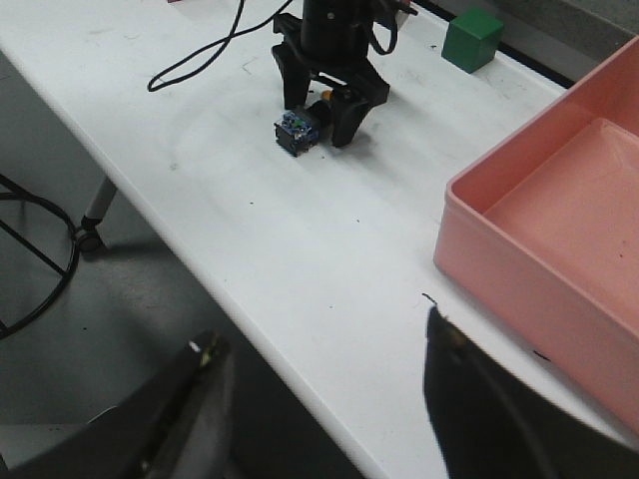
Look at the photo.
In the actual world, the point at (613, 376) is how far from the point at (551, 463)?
roughly 0.34m
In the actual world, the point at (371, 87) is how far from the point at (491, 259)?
roughly 0.19m
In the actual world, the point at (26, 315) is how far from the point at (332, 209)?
roughly 1.03m
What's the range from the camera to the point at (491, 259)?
roughly 0.37m
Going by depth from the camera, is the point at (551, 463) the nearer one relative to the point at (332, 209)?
yes
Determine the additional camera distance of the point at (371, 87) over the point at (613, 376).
roughly 0.11m
